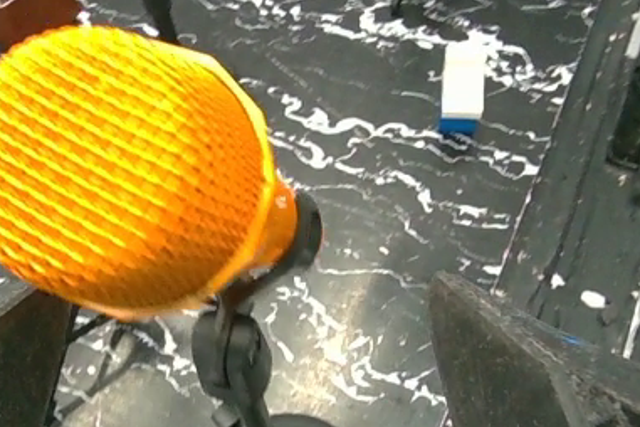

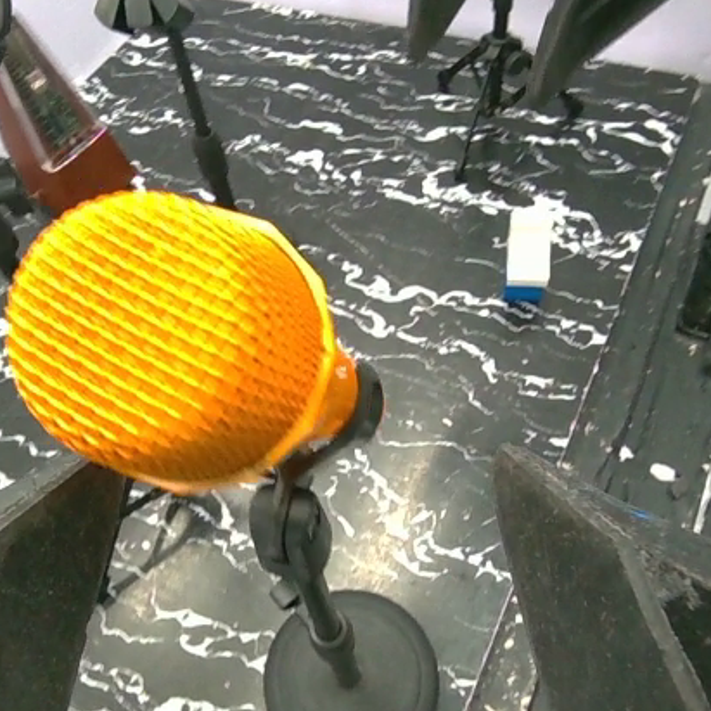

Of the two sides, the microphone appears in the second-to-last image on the left.
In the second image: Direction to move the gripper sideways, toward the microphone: left.
